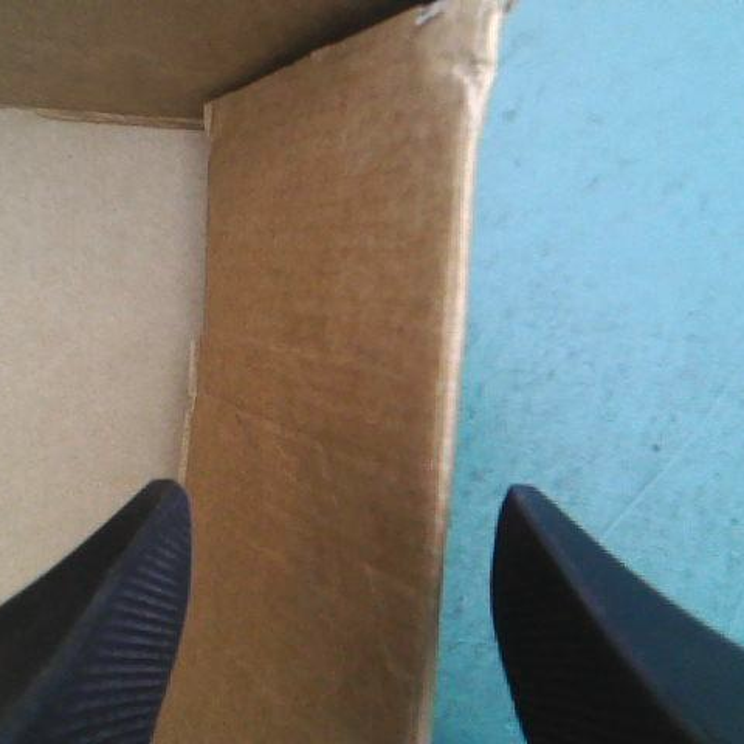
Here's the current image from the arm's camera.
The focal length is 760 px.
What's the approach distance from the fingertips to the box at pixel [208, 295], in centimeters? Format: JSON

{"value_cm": 8.7}

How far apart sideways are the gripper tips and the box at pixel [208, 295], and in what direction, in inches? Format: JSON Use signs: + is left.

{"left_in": 1.3}

